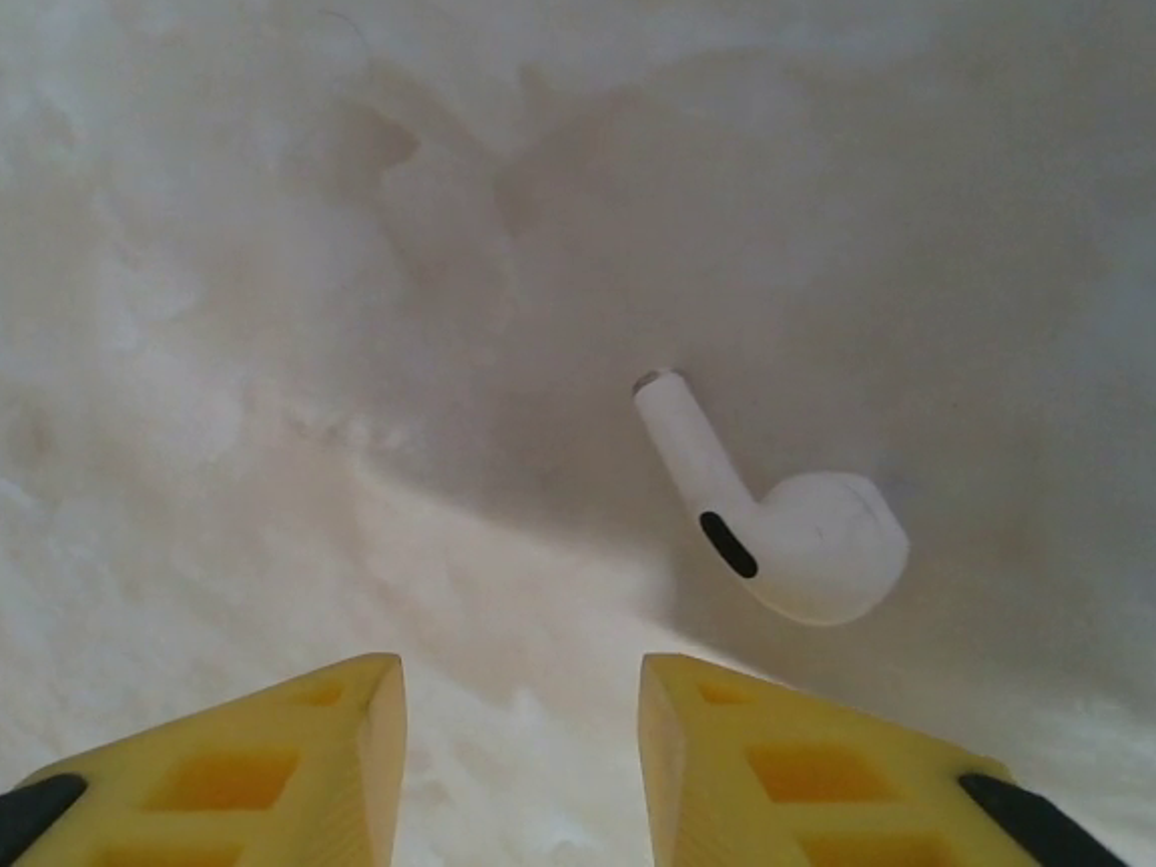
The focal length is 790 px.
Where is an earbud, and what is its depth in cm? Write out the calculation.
Location: (819, 550)
Endpoints: (661, 455), (894, 585)
Size in the image = sqrt((894 - 661)^2 + (585 - 455)^2) = 267 px
True size ≈ 2.9 cm
Distance = focal length * true size / size in the image = 790 * 2.9 / 267 = 8.6 cm
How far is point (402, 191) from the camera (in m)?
0.102
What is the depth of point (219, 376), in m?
0.131
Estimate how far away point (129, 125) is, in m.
0.124
